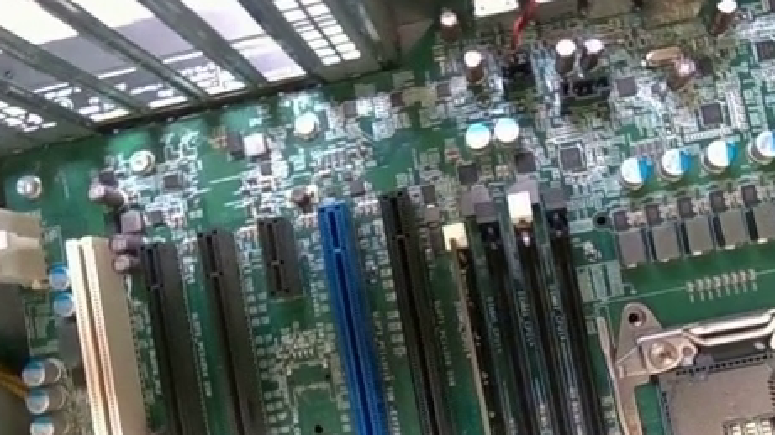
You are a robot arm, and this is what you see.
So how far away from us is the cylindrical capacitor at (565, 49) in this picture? 20.1 centimetres
